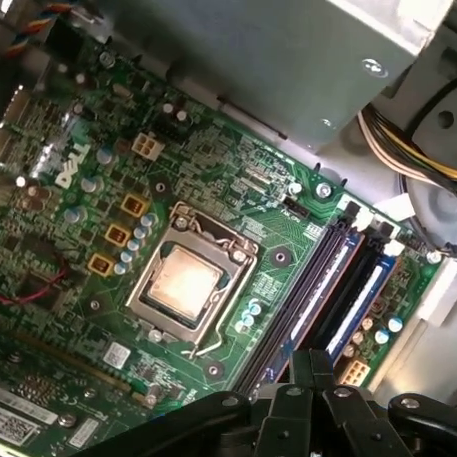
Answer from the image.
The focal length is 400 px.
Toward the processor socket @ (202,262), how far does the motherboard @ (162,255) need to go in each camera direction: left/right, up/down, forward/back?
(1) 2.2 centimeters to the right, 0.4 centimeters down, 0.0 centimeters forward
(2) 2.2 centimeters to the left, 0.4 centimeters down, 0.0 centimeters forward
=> (1) 2.2 centimeters to the right, 0.4 centimeters down, 0.0 centimeters forward
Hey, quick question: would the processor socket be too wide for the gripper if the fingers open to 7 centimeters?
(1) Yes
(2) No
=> (2) No
